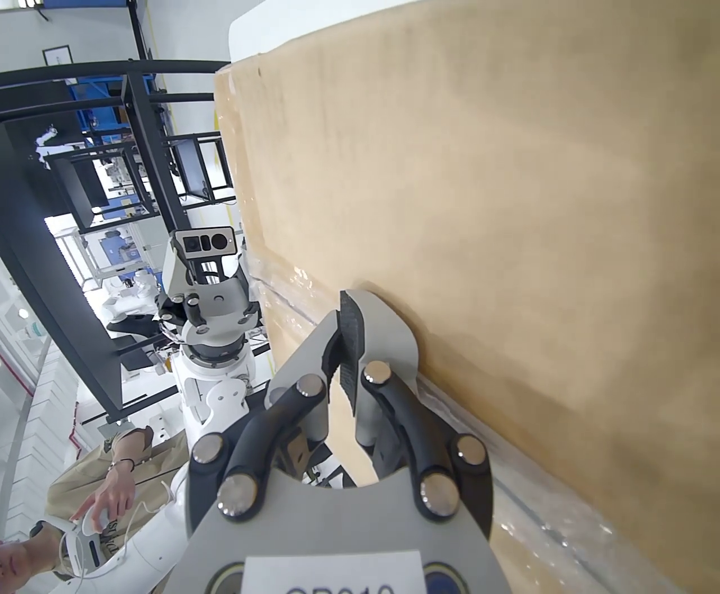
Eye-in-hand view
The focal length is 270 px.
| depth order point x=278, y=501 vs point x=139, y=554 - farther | point x=139, y=554 |
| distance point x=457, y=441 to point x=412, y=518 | 0.021 m |
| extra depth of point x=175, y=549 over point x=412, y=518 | 0.354 m |
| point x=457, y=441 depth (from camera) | 0.068 m |
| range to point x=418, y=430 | 0.067 m |
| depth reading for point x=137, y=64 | 0.481 m |
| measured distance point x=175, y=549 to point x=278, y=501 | 0.581 m |
